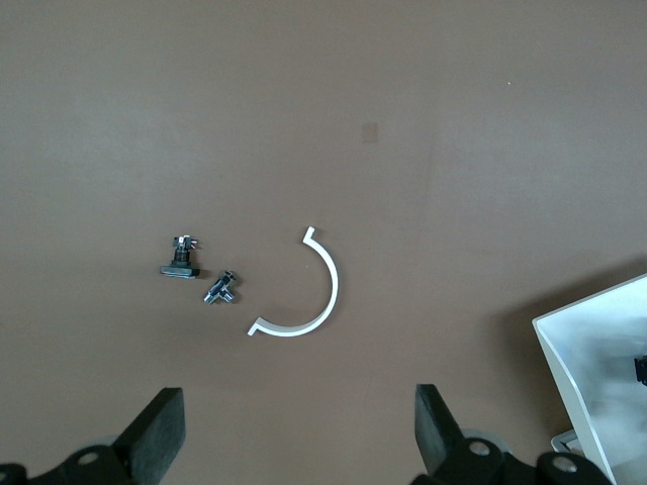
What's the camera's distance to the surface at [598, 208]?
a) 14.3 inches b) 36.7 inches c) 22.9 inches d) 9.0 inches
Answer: c)
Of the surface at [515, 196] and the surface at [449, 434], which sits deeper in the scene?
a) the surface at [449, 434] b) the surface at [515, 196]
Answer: b)
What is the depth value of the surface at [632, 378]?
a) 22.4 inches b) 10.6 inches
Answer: a)
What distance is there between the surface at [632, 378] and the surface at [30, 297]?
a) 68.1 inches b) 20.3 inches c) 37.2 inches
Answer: c)
